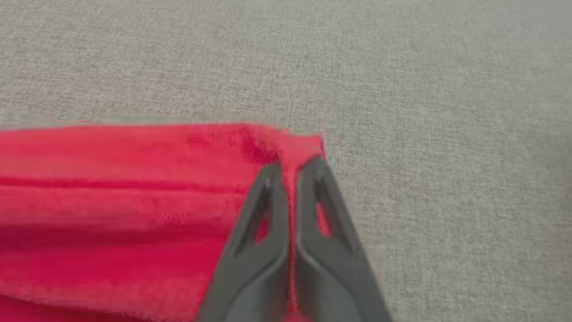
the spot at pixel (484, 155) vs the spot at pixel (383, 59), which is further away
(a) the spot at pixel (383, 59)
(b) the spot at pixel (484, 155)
(a)

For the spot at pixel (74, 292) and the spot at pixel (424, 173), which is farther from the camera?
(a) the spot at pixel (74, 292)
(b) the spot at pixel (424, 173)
(b)

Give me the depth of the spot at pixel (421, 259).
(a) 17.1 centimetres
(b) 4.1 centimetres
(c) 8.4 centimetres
(a)

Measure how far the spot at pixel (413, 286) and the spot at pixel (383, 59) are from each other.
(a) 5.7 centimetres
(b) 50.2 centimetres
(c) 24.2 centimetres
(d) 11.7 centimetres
(d)

